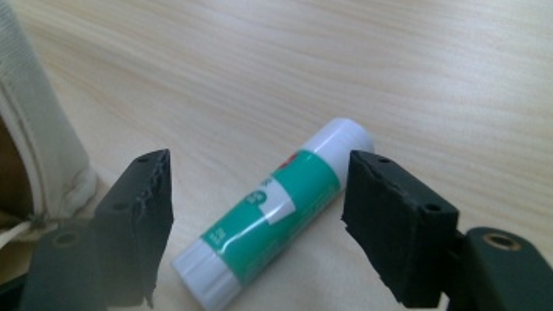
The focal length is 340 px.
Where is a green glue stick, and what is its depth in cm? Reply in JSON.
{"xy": [224, 260], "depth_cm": 12.0}
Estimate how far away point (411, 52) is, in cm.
20.9
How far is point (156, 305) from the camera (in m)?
0.13
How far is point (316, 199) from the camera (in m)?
0.14
